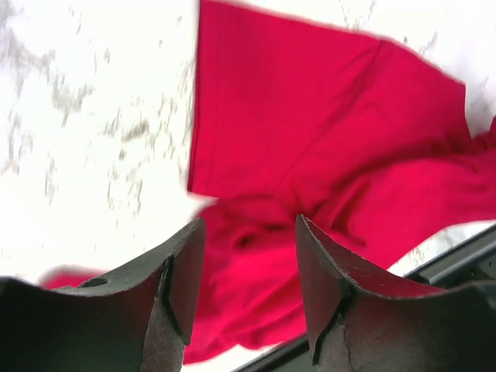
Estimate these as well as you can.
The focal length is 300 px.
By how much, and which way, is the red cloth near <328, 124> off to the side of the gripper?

right by 3.1 inches

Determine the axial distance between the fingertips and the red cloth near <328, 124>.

6.4 inches

